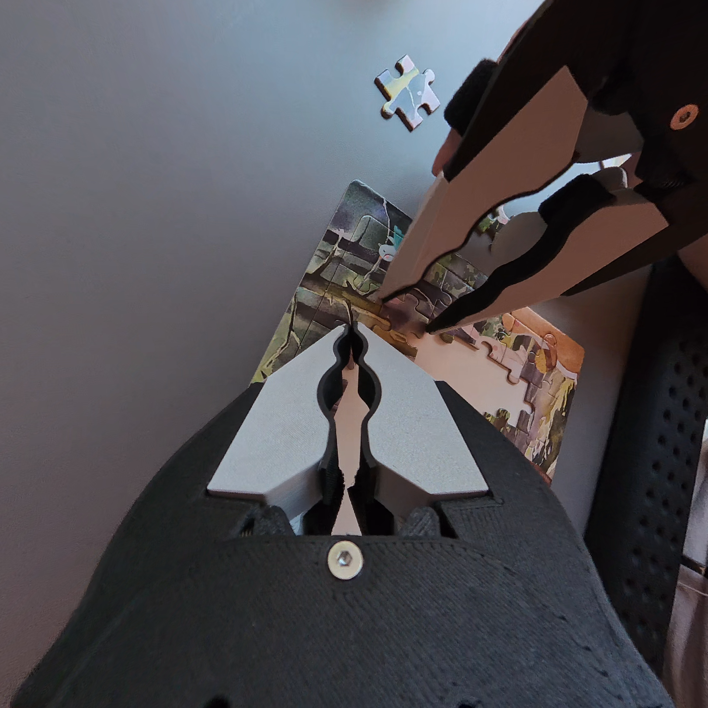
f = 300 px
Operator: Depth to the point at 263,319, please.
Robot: approx. 14.1 centimetres
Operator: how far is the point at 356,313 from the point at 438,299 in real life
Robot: approx. 5.5 centimetres
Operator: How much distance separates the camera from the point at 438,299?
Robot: approx. 18.0 centimetres
